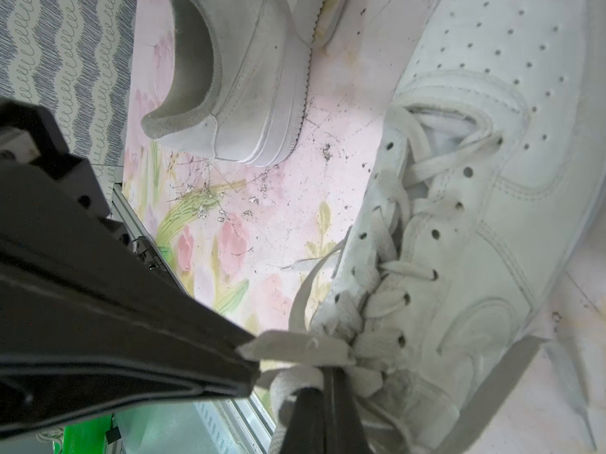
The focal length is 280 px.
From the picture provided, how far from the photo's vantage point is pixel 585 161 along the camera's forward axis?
0.325 ft

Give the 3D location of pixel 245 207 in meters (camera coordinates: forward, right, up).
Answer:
(0.324, -0.065, 0.021)

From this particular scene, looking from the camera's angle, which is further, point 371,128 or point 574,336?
point 371,128

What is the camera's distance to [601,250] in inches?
4.89

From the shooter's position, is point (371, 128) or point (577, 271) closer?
point (577, 271)

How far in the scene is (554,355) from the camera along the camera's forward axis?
140 millimetres

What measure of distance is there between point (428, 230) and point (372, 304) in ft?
0.113

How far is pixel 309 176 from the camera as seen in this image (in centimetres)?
25.1

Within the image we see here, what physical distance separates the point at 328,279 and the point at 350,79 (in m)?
0.154

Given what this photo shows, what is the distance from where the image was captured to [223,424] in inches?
14.77

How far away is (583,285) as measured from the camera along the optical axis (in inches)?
5.10

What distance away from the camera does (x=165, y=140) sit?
0.203 m

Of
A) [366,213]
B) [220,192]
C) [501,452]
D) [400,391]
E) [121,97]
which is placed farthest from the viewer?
[121,97]

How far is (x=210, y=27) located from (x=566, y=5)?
0.180 meters

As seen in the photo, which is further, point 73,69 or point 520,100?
point 73,69

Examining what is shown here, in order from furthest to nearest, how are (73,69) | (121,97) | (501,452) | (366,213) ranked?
(121,97) → (73,69) → (501,452) → (366,213)

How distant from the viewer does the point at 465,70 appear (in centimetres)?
10.4

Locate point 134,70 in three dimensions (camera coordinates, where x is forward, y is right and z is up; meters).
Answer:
(0.544, -0.319, 0.278)

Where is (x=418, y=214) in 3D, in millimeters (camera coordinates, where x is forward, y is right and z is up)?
(105, 45, 4)

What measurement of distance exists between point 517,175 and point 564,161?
1.8cm

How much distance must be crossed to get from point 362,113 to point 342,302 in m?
0.152

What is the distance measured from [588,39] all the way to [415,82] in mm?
59

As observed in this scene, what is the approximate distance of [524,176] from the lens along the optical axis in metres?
0.101
